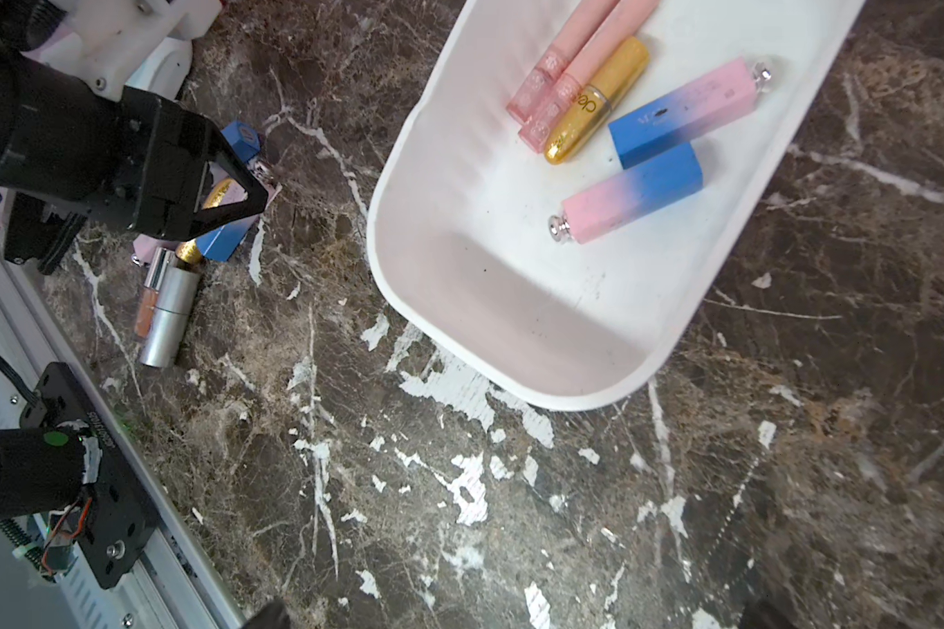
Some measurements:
Say how far the tool tip is from the white storage box @ (566, 321). Report lengths in cm. Tell me briefly. About 17.6cm straight-line.
